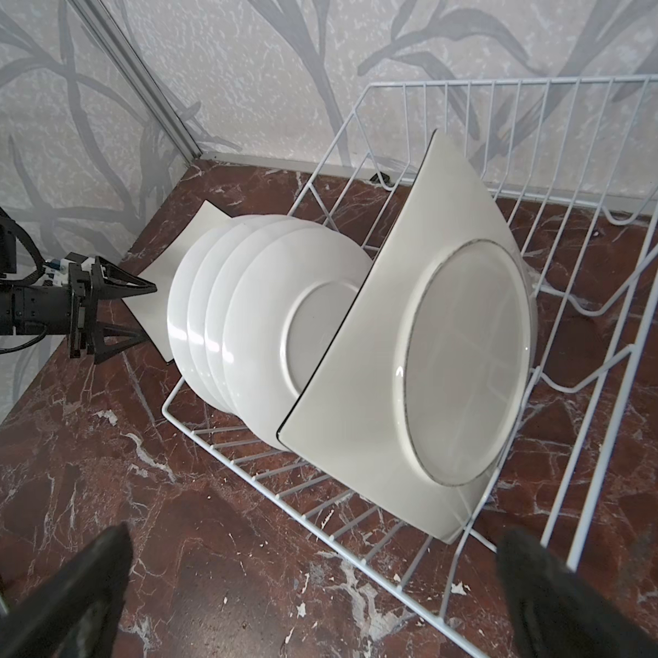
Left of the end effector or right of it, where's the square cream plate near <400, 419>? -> Right, no doubt.
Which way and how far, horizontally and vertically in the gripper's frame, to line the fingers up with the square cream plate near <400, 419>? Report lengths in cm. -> It's 5.5cm to the right and 5.1cm down.
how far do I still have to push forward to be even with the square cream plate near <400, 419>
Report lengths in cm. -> 10.7cm ahead.
